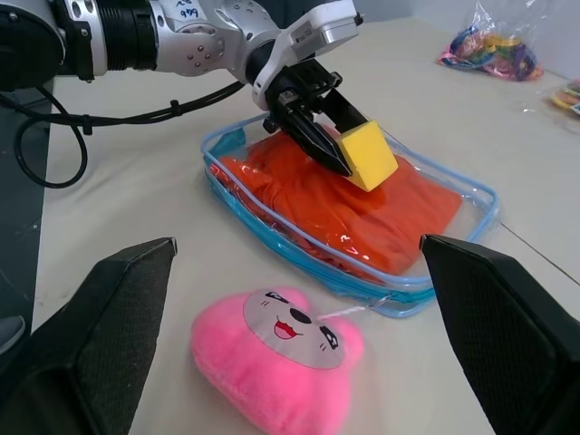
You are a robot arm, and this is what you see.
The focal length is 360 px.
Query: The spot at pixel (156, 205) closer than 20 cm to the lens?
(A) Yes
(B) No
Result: (B)
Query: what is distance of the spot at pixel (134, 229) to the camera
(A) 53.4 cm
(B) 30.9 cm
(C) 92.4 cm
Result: (B)
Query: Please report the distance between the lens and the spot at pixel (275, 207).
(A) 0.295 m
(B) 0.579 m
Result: (A)
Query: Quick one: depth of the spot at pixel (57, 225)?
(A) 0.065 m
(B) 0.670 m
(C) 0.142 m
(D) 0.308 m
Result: (D)
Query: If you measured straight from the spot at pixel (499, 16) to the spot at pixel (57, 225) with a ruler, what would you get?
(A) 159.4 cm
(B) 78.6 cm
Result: (B)
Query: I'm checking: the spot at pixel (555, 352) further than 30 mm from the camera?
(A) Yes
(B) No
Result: (A)
